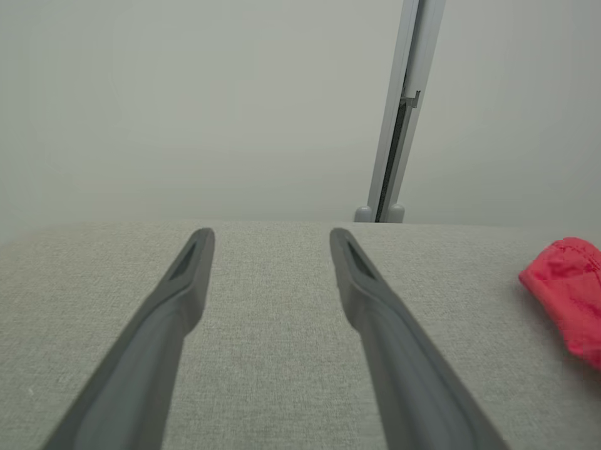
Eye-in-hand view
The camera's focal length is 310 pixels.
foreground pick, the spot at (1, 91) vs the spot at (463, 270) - The spot at (463, 270).
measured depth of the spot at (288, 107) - 25.2 in.
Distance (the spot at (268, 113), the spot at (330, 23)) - 7.9 in.
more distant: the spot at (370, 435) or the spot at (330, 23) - The spot at (330, 23).
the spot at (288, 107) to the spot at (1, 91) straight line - 23.2 in.
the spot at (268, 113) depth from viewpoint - 25.3 in.
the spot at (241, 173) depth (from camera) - 27.4 in.
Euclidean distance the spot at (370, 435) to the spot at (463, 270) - 8.5 in.
